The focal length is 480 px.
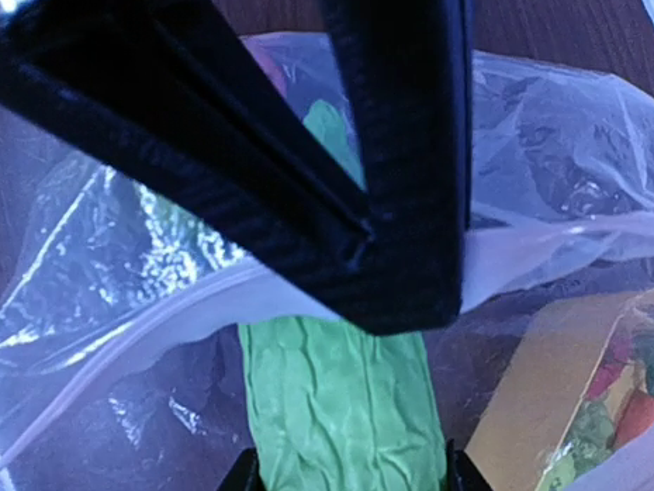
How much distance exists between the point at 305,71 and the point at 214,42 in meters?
0.28

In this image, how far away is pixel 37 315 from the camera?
0.29 metres

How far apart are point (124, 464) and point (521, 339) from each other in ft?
1.04

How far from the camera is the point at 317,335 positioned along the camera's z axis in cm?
8.7

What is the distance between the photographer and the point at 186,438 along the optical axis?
1.027 ft

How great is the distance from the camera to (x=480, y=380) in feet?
1.13

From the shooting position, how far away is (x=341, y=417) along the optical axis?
79 millimetres

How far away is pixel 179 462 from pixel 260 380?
0.28 m

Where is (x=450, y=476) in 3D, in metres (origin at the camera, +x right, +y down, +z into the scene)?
(0.023, 0.044, 0.082)

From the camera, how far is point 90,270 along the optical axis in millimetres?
298

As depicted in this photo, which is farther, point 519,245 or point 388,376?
point 388,376

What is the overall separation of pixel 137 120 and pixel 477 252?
0.144 ft

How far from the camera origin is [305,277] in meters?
0.06

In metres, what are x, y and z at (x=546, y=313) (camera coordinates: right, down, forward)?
(0.177, 0.057, 0.357)

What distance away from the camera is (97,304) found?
0.29 m

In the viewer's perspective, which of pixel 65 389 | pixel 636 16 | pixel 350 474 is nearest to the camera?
pixel 350 474

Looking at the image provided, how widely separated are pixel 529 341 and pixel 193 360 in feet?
0.83

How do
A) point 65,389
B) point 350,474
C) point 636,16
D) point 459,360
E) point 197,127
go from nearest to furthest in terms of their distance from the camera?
1. point 197,127
2. point 350,474
3. point 65,389
4. point 459,360
5. point 636,16

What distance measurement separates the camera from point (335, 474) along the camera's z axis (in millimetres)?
75

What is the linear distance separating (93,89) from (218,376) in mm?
295

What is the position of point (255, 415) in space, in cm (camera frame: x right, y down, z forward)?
(-1.4, 3.2, 8.7)

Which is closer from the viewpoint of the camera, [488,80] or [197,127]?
[197,127]

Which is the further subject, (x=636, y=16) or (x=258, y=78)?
(x=636, y=16)
